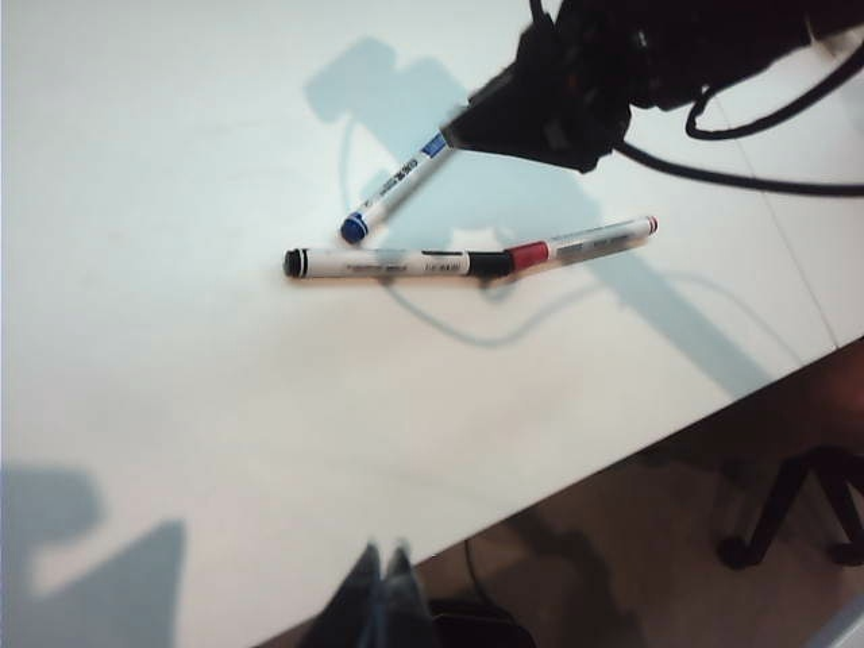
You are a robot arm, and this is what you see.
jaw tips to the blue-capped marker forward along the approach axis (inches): 12.9
